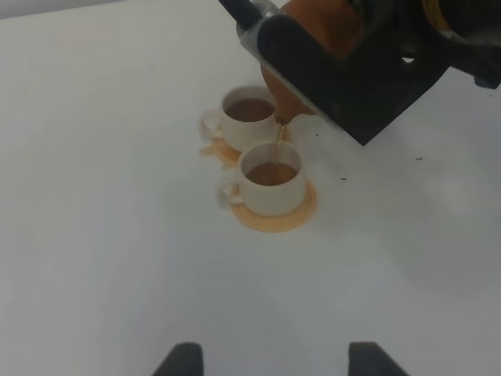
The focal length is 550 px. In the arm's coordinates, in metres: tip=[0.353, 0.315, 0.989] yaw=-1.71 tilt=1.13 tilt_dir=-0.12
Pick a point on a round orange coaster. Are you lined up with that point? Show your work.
Round orange coaster: at (278, 216)
Spot straight below the gripper: below the picture
Offset right in the picture ≈ 0.000 m
Offset up in the picture ≈ 0.185 m
Picture right, in the arm's axes = (cos(yaw), sin(yaw)) = (cos(-1.71), sin(-1.71)) = (-0.139, -0.990)
Picture up, in the arm's axes = (-sin(yaw), cos(yaw)) = (0.990, -0.139)
Move = offset right × picture right + offset up × picture up = 0.000 × (-0.139, -0.990) + 0.185 × (0.990, -0.139) = (0.183, -0.026) m
Goal = tip + move = (0.353, 0.315) + (0.183, -0.026) = (0.536, 0.289) m
Distance to move = √(0.183² + (-0.026)²) = 0.185 m
Lined up (within 0.02 m)? 0.185 ≥ 0.02, so no
